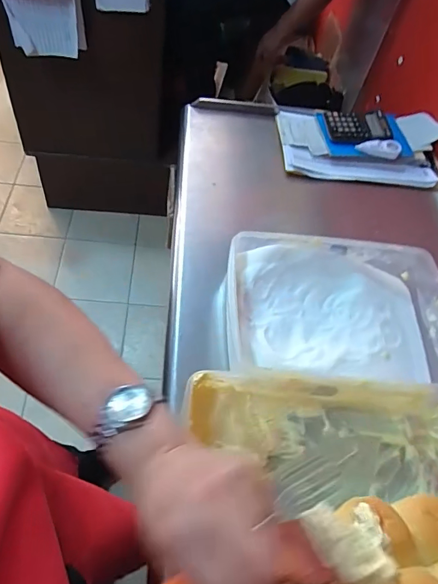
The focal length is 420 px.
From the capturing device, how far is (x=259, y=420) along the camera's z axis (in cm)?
60.1

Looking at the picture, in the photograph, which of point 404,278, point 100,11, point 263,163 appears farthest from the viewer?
point 100,11

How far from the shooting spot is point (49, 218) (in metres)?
1.772

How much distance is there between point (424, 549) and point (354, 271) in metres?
0.451

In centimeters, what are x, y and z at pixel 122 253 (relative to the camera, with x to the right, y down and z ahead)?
(-42.0, -17.3, 171.7)

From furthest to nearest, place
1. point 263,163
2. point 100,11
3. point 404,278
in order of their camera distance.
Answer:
1. point 100,11
2. point 263,163
3. point 404,278

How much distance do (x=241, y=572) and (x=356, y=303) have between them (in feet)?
1.845

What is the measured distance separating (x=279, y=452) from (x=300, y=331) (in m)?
0.186

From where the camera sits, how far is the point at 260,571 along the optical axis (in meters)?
0.211

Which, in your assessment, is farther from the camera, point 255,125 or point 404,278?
point 255,125

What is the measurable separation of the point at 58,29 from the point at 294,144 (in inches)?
30.16

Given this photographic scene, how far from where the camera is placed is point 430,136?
3.269 feet

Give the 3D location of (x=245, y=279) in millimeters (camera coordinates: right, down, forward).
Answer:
(38, -25, 693)

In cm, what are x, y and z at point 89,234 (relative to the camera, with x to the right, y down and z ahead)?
(-57.5, -26.3, 175.8)

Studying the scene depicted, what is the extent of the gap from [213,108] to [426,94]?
2.083 ft

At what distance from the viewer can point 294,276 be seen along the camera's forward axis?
71.7 centimetres

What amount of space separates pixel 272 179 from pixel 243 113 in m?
0.232

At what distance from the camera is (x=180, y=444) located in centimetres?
29.3

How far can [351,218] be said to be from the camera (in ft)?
3.010

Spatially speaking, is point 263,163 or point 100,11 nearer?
point 263,163

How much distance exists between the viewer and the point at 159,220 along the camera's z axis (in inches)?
72.07

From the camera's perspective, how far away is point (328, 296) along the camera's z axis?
71.7 centimetres

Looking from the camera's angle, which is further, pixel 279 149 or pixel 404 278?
pixel 279 149
